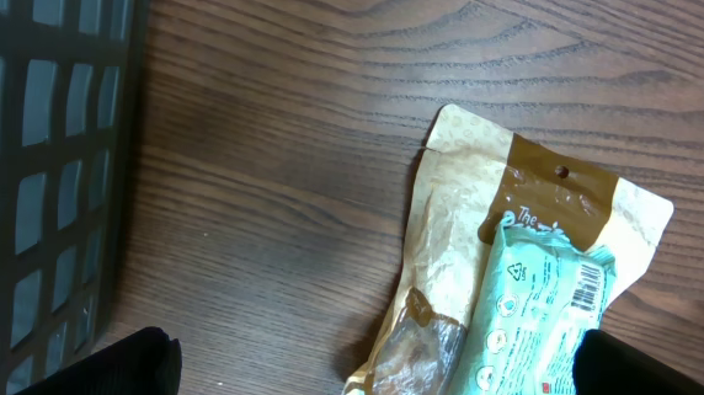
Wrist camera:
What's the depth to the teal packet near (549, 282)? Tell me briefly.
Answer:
0.204 metres from the camera.
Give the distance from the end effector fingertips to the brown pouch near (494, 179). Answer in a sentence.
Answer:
It's 0.145 metres.
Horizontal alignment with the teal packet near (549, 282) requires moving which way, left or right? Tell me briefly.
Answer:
Right, that's it.
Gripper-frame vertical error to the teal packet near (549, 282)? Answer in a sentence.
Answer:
Shift 0.051 metres down.
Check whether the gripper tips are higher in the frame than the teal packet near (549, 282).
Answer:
No.
